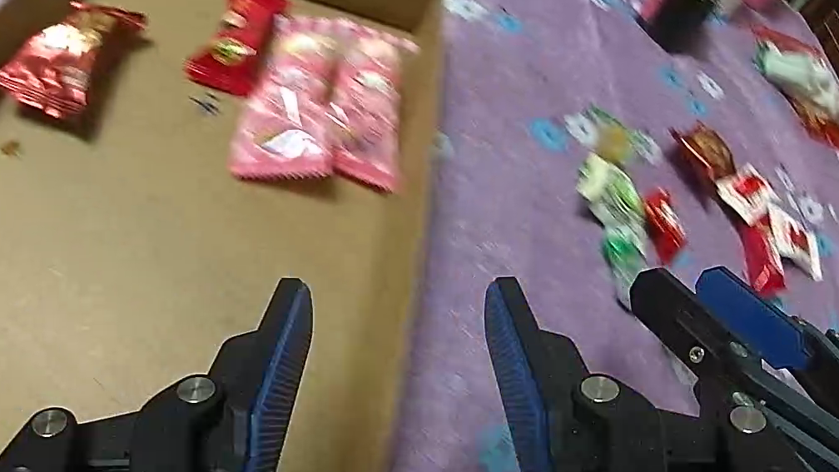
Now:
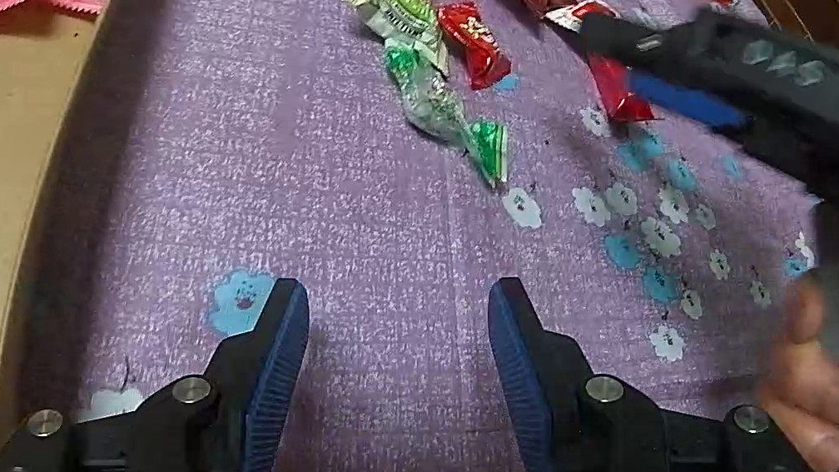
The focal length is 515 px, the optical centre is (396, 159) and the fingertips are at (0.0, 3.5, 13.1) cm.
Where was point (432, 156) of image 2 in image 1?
[633, 330]
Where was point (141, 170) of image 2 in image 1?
[426, 337]
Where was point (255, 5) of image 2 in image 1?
[503, 182]
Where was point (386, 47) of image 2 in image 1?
[606, 235]
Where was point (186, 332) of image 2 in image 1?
[464, 468]
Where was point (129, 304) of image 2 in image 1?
[419, 447]
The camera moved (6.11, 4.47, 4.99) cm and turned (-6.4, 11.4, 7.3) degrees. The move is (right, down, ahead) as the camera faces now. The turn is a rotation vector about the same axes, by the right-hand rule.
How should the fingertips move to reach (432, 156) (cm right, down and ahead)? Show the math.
In image 1: (633, 330)
Lens distortion: too large to triangulate
Depth ≈ 19.6 cm
Right of the camera = (x - centre x) × depth / focal length = (432 - 396) × 19.6 / 515 = 1.4 cm
Down from the camera = (y - centre y) × depth / focal length = (156 - 159) × 19.6 / 515 = -0.1 cm
From the fingertips = (right, down, depth) - fingertips = (1.4, -0.1, 19.6) - (0.0, 3.5, 13.1) = (1.4, -3.6, 6.5) cm
Between the fingers? no
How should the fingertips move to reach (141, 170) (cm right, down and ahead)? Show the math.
In image 1: (426, 337)
Lens distortion: too large to triangulate
Depth ≈ 14.8 cm
Right of the camera ≈ -8.0 cm
Down from the camera ≈ 0.3 cm
From the fingertips = (right, down, depth) - fingertips = (-8.0, 0.3, 14.8) - (0.0, 3.5, 13.1) = (-8.0, -3.2, 1.7) cm
Between the fingers? no
